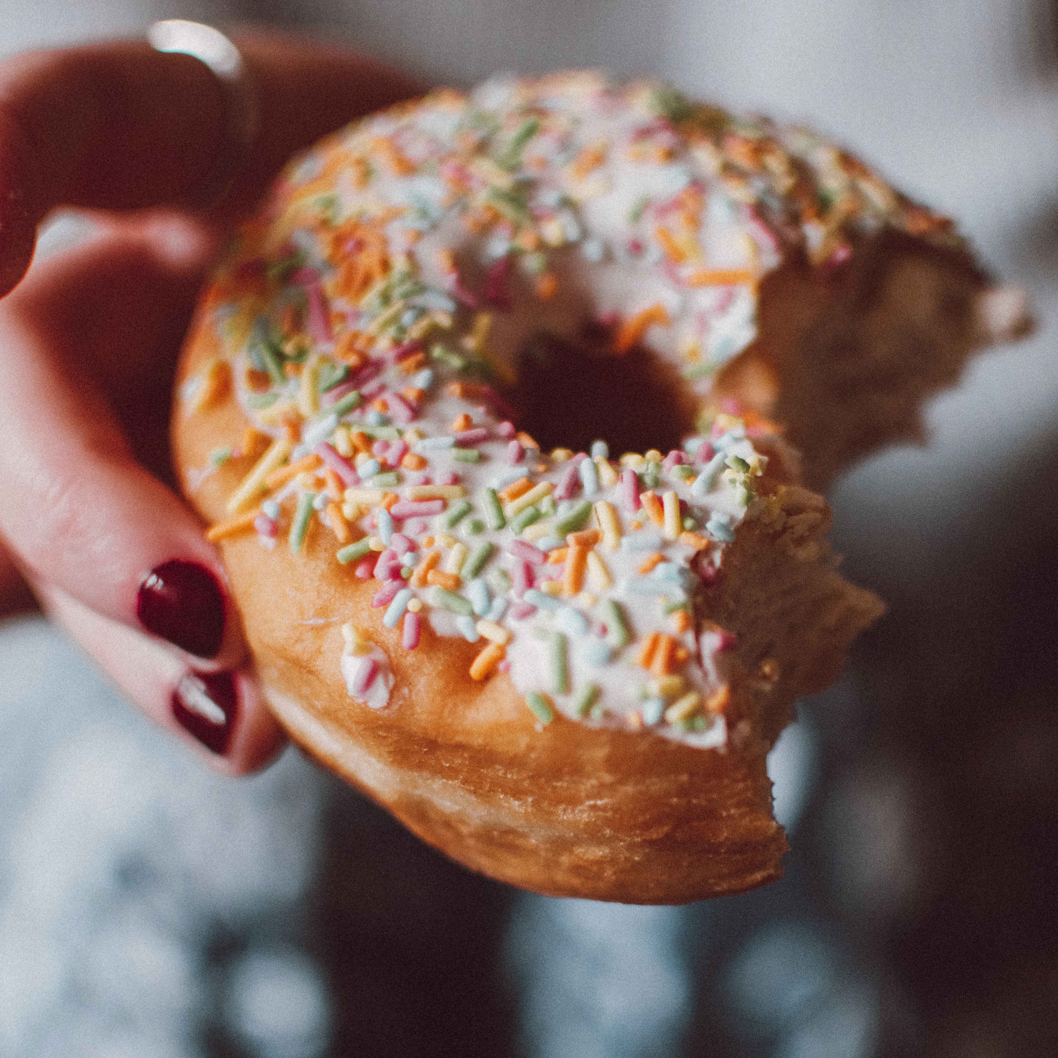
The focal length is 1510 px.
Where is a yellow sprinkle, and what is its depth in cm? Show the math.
Position in the image: (258, 476)
Edge pixels: (229, 513), (287, 440)
Size in pixels = sqrt((287 - 229)^2 + (513 - 440)^2) = 93 px
Actual size: about 1.0 cm
Distance from the camera = focal length * actual size / size in pixels = 1510 * 1.0 / 93 = 16.2 cm
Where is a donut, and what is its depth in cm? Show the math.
Position in the image: (560, 460)
Edge pixels: (471, 867), (649, 86)
Size in pixels = sqrt((649 - 471)^2 + (867 - 86)^2) = 801 px
Actual size: about 8.9 cm
Distance from the camera = focal length * actual size / size in pixels = 1510 * 8.9 / 801 = 16.8 cm
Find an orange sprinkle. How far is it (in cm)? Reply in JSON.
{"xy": [722, 277], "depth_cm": 17.7}
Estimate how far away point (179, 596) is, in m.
0.162
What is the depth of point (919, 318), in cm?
20.0
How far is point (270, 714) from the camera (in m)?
0.176
